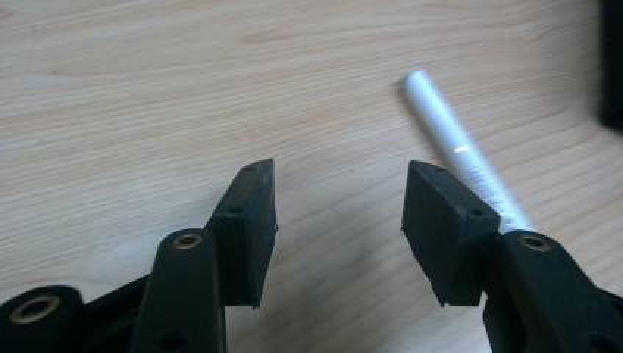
Q1. Camera-to-white pen @ (459, 152) range, in inches? Reply in plain English.
A1. Depth: 5.4 inches.

Q2. Work out how far the spot at pixel (293, 328) is from the camera's viewpoint. Give it in inches. Reply in plain English.
A2. The camera is 4.1 inches from the spot at pixel (293, 328).

Q3. Find the distance between the spot at pixel (128, 69) and the camera. Give it in inches. Reply in plain English.
A3. 6.0 inches.

Q4. What's the depth to the spot at pixel (426, 34), in inches? Reply in plain English.
A4. 7.2 inches from the camera.

Q5. The spot at pixel (249, 149): more than 3.7 inches from the lens or not?
A5. Yes

Q6. Based on this photo, what's the distance between the spot at pixel (372, 327) and the white pen @ (459, 152), in inches? Reply in plain English.
A6. approx 3.2 inches

